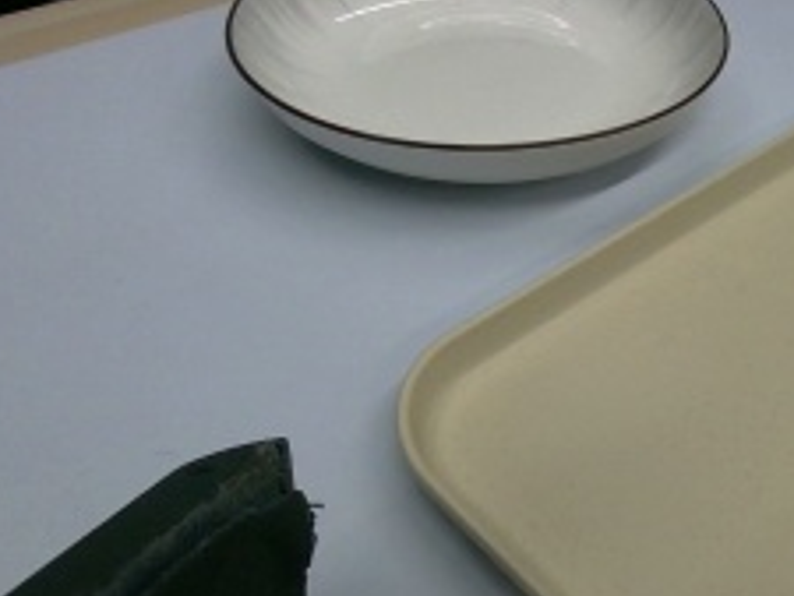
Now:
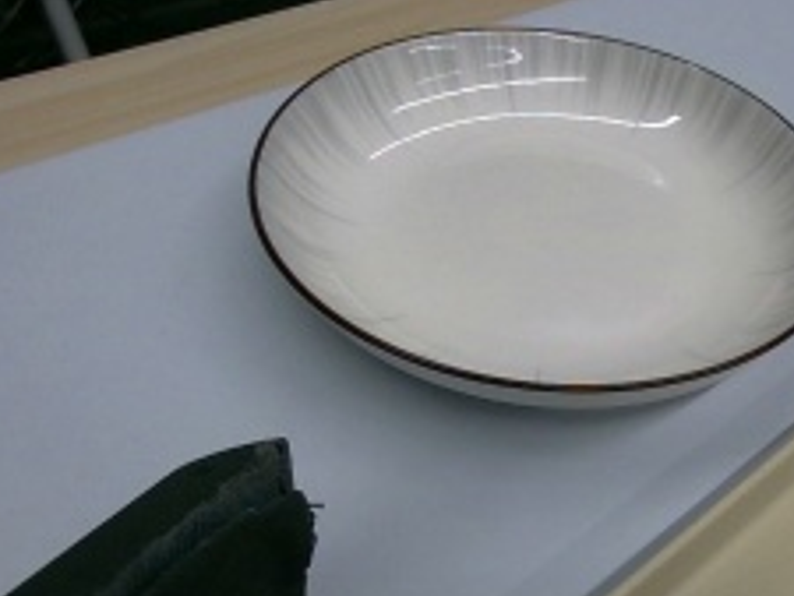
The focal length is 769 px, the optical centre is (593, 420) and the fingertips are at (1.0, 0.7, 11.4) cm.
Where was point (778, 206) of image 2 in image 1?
[681, 47]
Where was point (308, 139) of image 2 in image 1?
[274, 6]
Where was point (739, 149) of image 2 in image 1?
[651, 5]
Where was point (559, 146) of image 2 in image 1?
[495, 20]
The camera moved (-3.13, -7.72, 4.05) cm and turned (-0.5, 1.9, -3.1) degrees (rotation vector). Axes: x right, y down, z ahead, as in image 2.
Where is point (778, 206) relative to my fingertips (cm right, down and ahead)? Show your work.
Same point in image 1: (681, 47)
Lens distortion: small
With the camera's turn undone = (681, 47) rotated by (0.5, -1.9, 3.1) degrees = (676, 45)
Disparity in y = 45 - 206 = -161 px
Pixels from centre = 45 - 420 = -375 px
Depth = (focal length × move down - pixels from centre × move ahead) / disparity = (769 × (-7.72) - (-375) × 4.05) / (-161) = (-5936.68 - (-1518.75)) / (-161) = -4417.93 / (-161) = 27.4 cm
Right of the camera = (x - centre x) × depth / focal length = (778 - 593) × 27.4 / 769 = 6.6 cm
Down from the camera = (y - centre y) × depth / focal length = (206 - 420) × 27.4 / 769 = -7.6 cm
Offset = (right, down, depth) - fingertips = (6.6, -7.6, 27.4) - (1.0, 0.7, 11.4) = (5.6, -8.3, 16.0) cm
Is that point where the fingertips would close? no
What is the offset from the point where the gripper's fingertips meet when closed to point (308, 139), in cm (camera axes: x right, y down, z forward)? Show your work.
Same point in image 1: (274, 6)
Lens distortion: small
With the camera's turn undone = (274, 6) rotated by (0.5, -1.9, 3.1) degrees = (266, -26)
Disparity in y = -26 - 139 = -165 px
Pixels from centre = -26 - 420 = -446 px
Depth = (focal length × move down - pixels from centre × move ahead) / disparity = (769 × (-7.72) - (-446) × 4.05) / (-165) = (-5936.68 - (-1806.3)) / (-165) = -4130.38 / (-165) = 25.0 cm
Right of the camera = (x - centre x) × depth / focal length = (308 - 593) × 25.0 / 769 = -9.3 cm
Down from the camera = (y - centre y) × depth / focal length = (139 - 420) × 25.0 / 769 = -9.1 cm
Offset = (right, down, depth) - fingertips = (-9.3, -9.1, 25.0) - (1.0, 0.7, 11.4) = (-10.3, -9.8, 13.6) cm
Is that point where the fingertips would close? no
